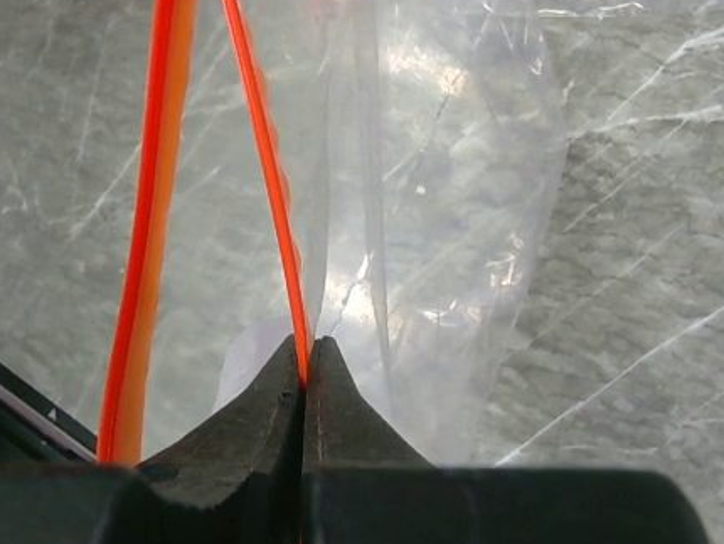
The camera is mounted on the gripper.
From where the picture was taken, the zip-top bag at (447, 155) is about 357 millimeters away.
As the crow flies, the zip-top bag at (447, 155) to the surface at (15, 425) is 370 millimeters.
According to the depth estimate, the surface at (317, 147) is 382 millimeters from the camera.
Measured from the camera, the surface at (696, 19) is 312 millimeters away.
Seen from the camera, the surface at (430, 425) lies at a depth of 374 millimeters.
